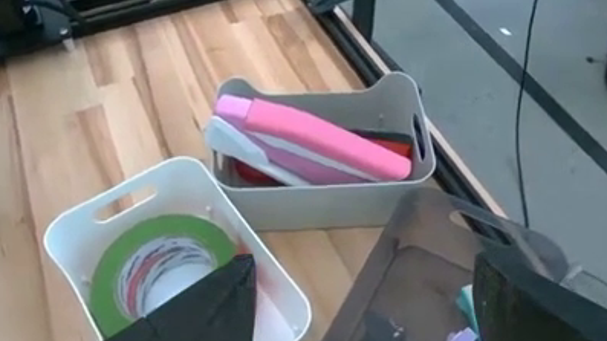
Does the pink stapler near (x=315, y=150) lie closer than 200 millimeters to the tips of the claw? Answer in JSON.
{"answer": false}

Determine the axial distance between the fingertips and the tape near (x=176, y=246). Report lengths in millimeters. Roughly is fine. Answer in JSON.
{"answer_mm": 286}

how much do we shift the wrist sideways to center the fingers on the white bin near (x=190, y=194)
Report lengths in millimeters. Roughly is fine. Answer in JSON. Use signs: + is right.
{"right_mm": -133}

